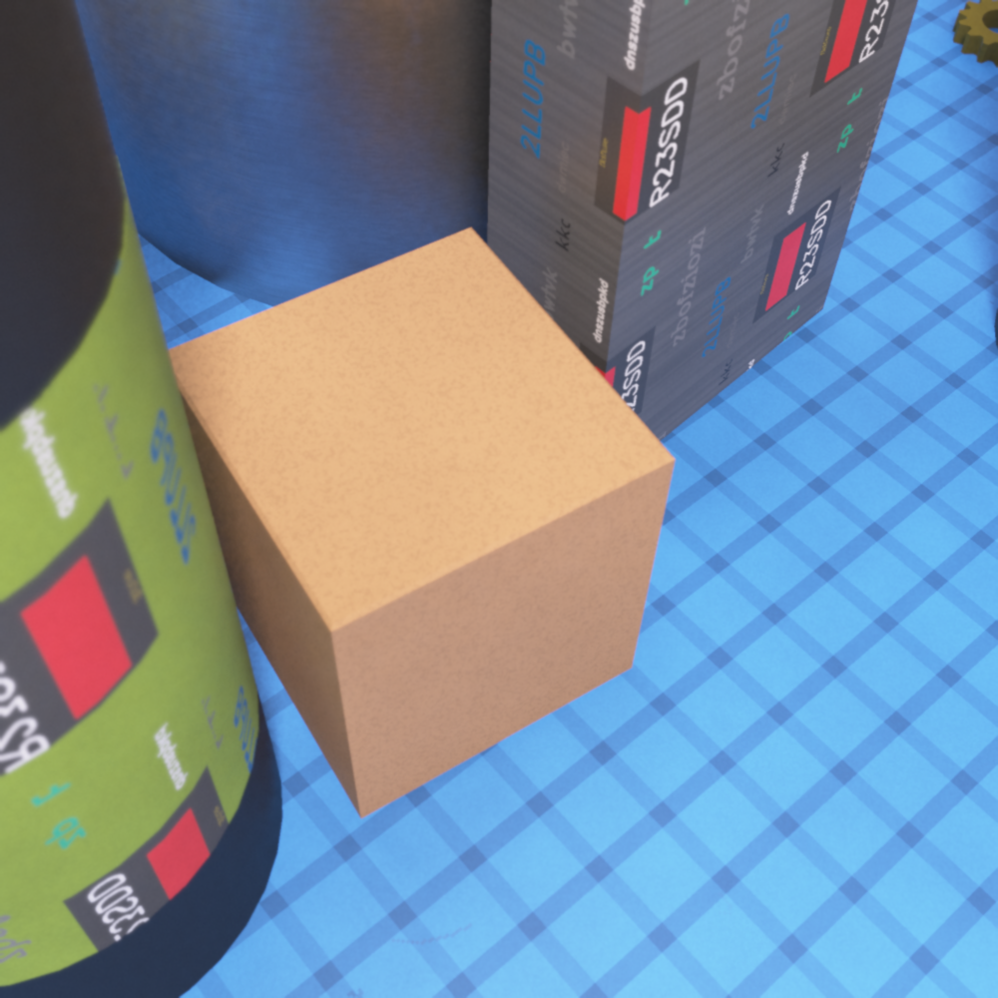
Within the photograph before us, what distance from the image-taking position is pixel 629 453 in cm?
22.8

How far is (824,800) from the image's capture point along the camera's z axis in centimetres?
27.2

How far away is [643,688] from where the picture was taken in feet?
0.940

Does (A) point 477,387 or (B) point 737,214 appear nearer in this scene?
(A) point 477,387

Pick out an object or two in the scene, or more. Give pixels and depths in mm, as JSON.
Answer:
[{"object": "box", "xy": [424, 509], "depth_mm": 220}]

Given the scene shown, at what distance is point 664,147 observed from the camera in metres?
0.239

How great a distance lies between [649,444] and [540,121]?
0.219 feet

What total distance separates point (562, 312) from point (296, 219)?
0.272 feet

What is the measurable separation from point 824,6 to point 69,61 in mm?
173

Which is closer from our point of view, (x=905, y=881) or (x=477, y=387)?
(x=477, y=387)

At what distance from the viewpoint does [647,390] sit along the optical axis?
30.2 cm

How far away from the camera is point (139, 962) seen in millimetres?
224

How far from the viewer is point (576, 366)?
24.0cm

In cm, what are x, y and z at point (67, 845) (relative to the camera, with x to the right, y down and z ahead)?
(-6.0, 4.8, 18.2)

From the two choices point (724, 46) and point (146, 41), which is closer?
point (724, 46)

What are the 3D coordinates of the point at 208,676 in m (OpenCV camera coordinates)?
(-0.043, 0.026, 0.196)

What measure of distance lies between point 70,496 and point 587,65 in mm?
131

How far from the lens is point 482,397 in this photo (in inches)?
9.26
